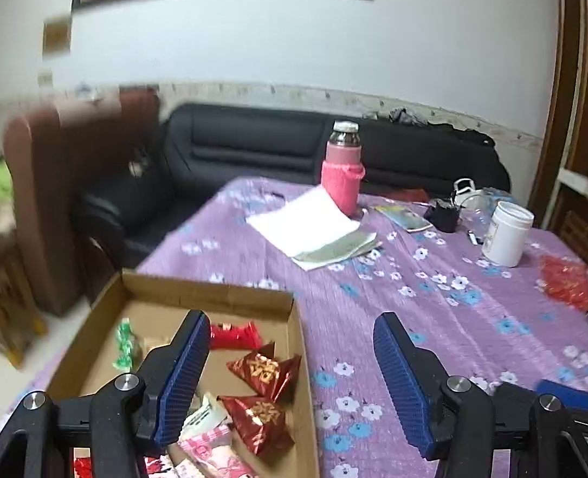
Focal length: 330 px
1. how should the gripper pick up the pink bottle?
Grip it around the body from the side and keep it upright.
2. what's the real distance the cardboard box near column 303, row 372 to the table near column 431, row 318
Just about 0.213 metres.
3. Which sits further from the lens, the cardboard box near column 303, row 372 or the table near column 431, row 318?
The table is the farther one.
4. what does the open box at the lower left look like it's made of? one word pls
Cardboard
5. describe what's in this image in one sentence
A gripper's dark fingers reach over a purple flowered tabletop with an open box of wrapped snacks, a pink bottle, some papers and a white tub, with a black sofa behind.
